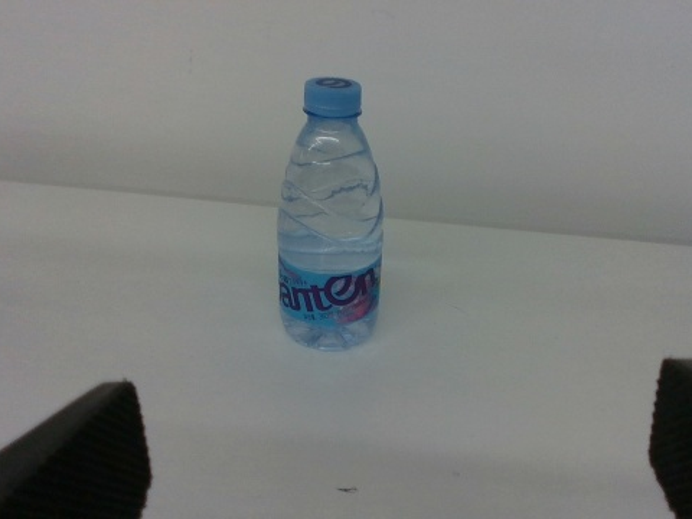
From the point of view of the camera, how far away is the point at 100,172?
0.65 metres

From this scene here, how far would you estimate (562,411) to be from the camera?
0.38 m

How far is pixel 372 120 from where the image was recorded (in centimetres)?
59.7

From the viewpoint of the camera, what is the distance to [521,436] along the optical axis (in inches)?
13.98

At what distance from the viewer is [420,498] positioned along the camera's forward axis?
315 millimetres

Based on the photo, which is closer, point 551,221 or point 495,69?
point 495,69

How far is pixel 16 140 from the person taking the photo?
64.2 cm

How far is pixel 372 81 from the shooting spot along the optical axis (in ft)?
1.90

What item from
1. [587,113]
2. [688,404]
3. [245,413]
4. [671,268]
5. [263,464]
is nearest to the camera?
[688,404]

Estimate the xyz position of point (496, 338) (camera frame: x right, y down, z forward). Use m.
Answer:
(0.102, 0.053, 0.436)

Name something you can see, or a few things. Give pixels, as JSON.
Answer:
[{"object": "water bottle", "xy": [330, 216]}]

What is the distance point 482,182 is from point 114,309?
0.35 metres

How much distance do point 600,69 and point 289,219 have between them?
1.129ft

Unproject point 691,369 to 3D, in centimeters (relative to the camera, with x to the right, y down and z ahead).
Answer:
(5.9, 1.9, 10.9)

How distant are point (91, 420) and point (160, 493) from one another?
0.23 meters

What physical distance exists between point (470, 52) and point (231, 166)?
0.809 ft

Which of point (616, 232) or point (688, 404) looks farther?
point (616, 232)

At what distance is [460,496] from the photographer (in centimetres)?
31.6
